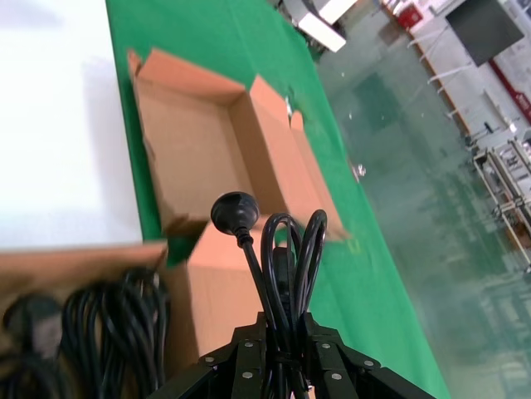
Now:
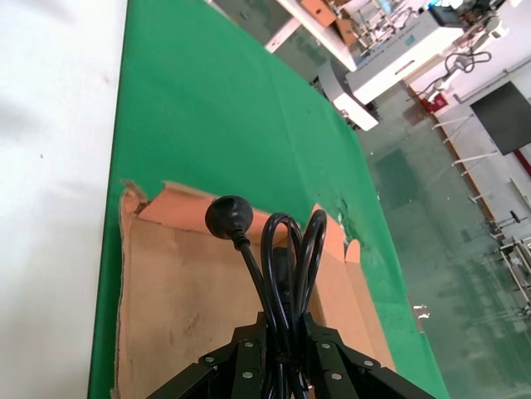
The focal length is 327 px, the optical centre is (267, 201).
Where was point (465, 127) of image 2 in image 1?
[440, 41]
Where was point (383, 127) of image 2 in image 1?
[357, 50]
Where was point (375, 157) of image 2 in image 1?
[350, 82]
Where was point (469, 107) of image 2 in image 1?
[444, 19]
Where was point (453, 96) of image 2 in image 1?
[428, 8]
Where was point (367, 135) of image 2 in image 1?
[337, 56]
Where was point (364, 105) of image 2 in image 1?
[331, 25]
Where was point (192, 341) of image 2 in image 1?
[182, 146]
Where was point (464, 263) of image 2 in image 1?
[440, 176]
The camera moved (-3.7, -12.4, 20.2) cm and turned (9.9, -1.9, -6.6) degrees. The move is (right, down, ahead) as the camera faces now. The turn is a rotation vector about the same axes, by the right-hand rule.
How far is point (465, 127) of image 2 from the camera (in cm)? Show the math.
Match in image 1: (440, 41)
Lens distortion: small
With the camera's turn undone = (440, 41) rotated by (-9.9, 1.9, 6.6) degrees = (457, 124)
Disparity in x = 457 - 465 = -8 px, too small to triangulate
Estimated depth: about 674.8 cm
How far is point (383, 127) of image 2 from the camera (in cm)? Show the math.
Match in image 1: (357, 50)
Lens distortion: small
With the camera's turn undone = (357, 50) rotated by (-9.9, 1.9, 6.6) degrees = (376, 124)
Disparity in x = 376 - 383 = -7 px, too small to triangulate
Estimated depth: about 478.5 cm
